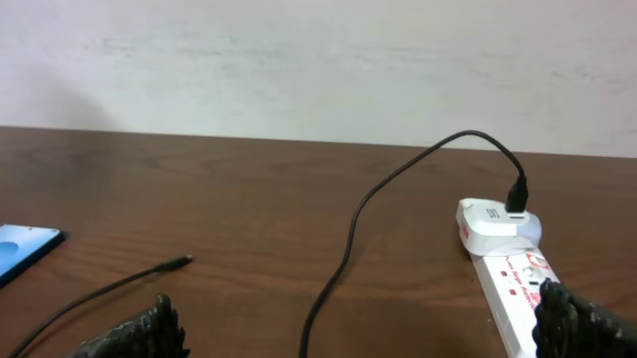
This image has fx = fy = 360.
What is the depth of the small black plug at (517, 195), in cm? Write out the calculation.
Real span ≈ 3.3 cm
Opposite edges: (513, 213), (522, 178)
Span in the image = sqrt((522 - 513)^2 + (213 - 178)^2) = 36 px
Depth = focal length * real span / span in the image = 360 * 3.3 / 36 = 33.0 cm
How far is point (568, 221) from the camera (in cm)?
43.4
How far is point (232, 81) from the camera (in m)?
0.578
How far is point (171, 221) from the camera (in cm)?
41.2
